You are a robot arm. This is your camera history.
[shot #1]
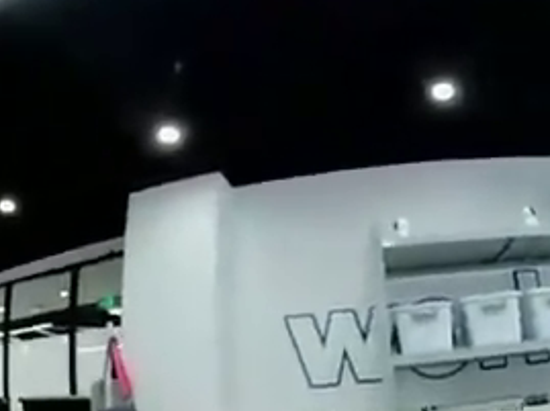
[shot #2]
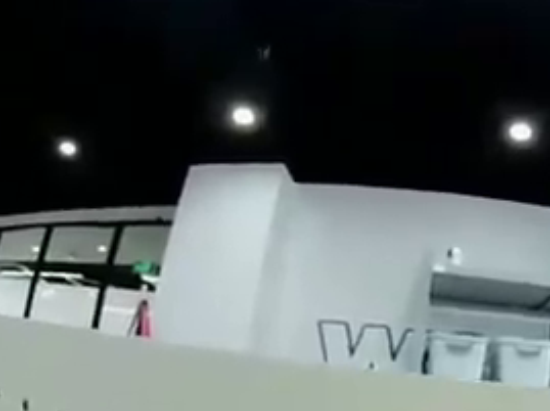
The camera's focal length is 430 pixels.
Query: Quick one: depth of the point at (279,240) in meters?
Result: Around 2.81 m.
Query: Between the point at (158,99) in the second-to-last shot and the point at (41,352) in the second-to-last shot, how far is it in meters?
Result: Around 2.61 m.
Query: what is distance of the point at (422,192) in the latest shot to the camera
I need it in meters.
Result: Around 2.80 m.
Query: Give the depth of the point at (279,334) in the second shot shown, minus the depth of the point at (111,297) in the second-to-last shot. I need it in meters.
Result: -0.91 m.
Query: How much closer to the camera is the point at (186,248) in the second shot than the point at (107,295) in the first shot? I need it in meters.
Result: 0.77 m.
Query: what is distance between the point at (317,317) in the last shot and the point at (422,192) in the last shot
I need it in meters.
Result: Around 1.09 m.
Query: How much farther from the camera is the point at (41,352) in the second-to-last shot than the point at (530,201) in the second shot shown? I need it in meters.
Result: 0.99 m.
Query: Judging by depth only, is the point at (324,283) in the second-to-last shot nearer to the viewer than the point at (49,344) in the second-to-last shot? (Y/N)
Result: Y.
